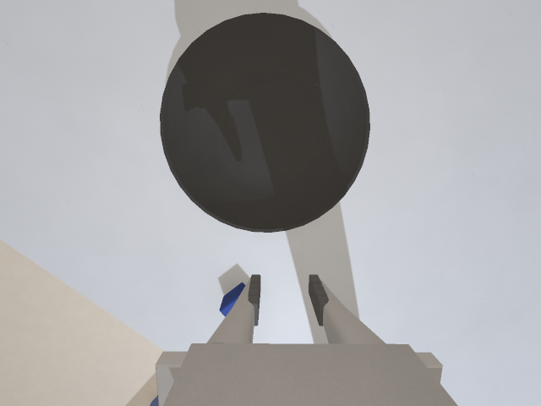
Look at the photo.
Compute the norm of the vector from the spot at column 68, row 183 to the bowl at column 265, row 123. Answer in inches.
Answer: roughly 8.4 inches
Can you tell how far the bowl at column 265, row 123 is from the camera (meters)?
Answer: roughly 0.213 meters
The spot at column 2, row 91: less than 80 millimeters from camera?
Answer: no
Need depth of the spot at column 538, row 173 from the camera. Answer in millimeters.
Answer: roughly 236 millimeters
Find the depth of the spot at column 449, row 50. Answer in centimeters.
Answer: roughly 21.2 centimeters
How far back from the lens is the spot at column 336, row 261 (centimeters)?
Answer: roughly 24.3 centimeters
